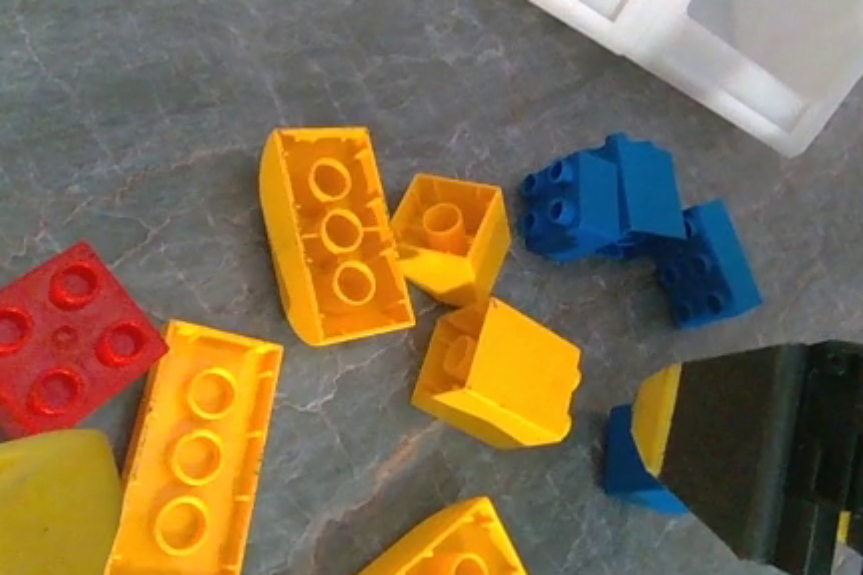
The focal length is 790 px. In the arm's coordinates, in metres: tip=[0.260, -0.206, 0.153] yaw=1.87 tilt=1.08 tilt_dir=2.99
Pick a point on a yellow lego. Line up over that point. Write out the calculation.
Yellow lego: at (200, 432)
Going straight down, the gripper lands at: (160, 516)
Offset right in the image ≈ 0.005 m
Offset up in the image ≈ 0.020 m
Image right, in the arm's axes = (cos(yaw), sin(yaw)) = (cos(1.87), sin(1.87)) = (-0.295, 0.956)
Image up, in the arm's axes = (-sin(yaw), cos(yaw)) = (-0.956, -0.295)
Move = offset right · image right + offset up · image up = 0.005 · (-0.295, 0.956) + 0.020 · (-0.956, -0.295) = (-0.021, -0.001) m
Goal = tip + move = (0.260, -0.206) + (-0.021, -0.001) = (0.239, -0.207) m
Length of the move = √((-0.021)² + (-0.001)²) = 0.021 m
Lined up before the move (within 0.02 m)? 0.021 ≥ 0.02, so no
